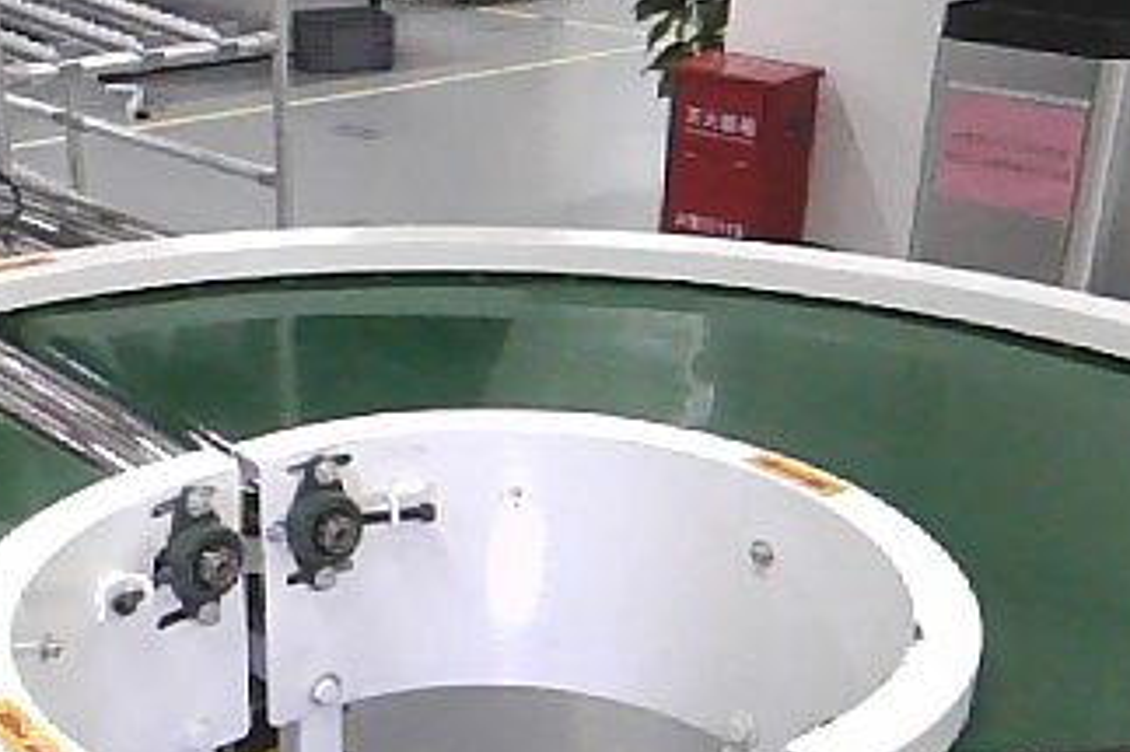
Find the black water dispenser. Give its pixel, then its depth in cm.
(1054, 141), 332.0 cm
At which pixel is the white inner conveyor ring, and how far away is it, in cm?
(407, 673), 140.2 cm
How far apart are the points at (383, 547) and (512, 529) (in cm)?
10.4
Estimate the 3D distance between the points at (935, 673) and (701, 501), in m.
0.331
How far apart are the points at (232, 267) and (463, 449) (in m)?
0.545
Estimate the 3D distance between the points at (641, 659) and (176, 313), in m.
0.674
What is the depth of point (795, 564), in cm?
122.2
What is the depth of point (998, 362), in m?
1.636
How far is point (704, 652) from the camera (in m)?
1.322
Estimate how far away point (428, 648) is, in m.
1.401
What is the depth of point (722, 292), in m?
1.760
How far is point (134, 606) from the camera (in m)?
1.209
